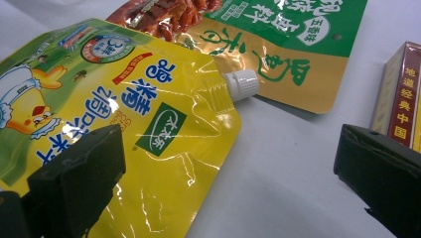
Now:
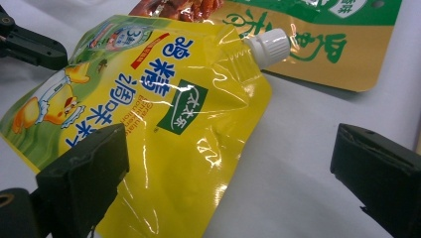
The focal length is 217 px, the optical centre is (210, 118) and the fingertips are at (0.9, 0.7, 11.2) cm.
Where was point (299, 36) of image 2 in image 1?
[269, 57]
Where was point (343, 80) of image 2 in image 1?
[305, 102]
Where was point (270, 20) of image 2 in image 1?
[244, 40]
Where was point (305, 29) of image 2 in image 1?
[275, 52]
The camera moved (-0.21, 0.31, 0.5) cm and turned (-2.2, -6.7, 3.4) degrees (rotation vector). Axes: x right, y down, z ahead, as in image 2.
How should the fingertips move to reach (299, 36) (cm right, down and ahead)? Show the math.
In image 1: (269, 57)
Lens distortion: small
With the camera's turn undone = (269, 57) rotated by (2.2, 6.7, -3.4) degrees = (294, 41)
Shift in x = 294 - 299 = -5 px, too small to triangulate
Depth by eye ~ 16.8 cm
Right of the camera ~ 7.0 cm
Down from the camera ~ -6.5 cm
Offset = (right, down, depth) - fingertips = (7.0, -6.5, 16.8) - (0.9, 0.7, 11.2) = (6.1, -7.2, 5.6) cm
Would closing now pinch that exact spot? no
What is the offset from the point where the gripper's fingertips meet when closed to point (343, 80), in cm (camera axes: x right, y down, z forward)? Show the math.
In image 1: (305, 102)
Lens distortion: small
With the camera's turn undone = (305, 102) rotated by (2.2, 6.7, -3.4) degrees = (336, 86)
Shift in x = 336 - 343 = -7 px, too small to triangulate
Depth by eye ~ 14.2 cm
Right of the camera = (x - centre x) * depth / focal length = (343 - 210) * 14.2 / 217 = 8.7 cm
Down from the camera = (y - centre y) * depth / focal length = (80 - 118) * 14.2 / 217 = -2.5 cm
Offset = (right, down, depth) - fingertips = (8.7, -2.5, 14.2) - (0.9, 0.7, 11.2) = (7.8, -3.2, 3.0) cm
Would closing now pinch that exact spot? no
